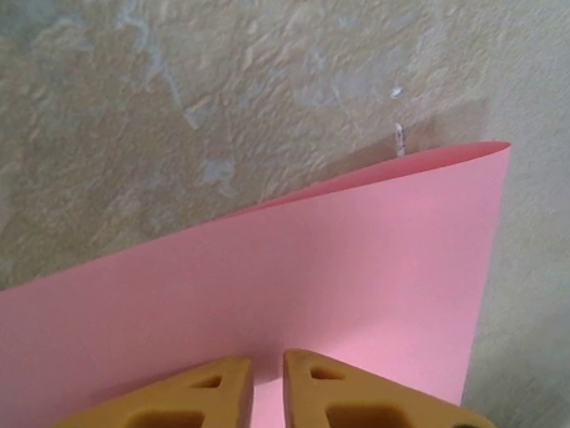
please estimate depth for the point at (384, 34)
about 7.9 cm
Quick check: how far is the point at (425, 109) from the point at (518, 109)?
about 2.8 cm
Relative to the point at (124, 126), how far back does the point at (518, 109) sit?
about 4.3 cm
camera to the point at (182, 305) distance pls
about 7.9 cm
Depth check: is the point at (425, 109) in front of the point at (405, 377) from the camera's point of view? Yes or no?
yes
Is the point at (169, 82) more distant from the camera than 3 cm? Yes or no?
yes
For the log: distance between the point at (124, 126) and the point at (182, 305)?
about 3.1 cm
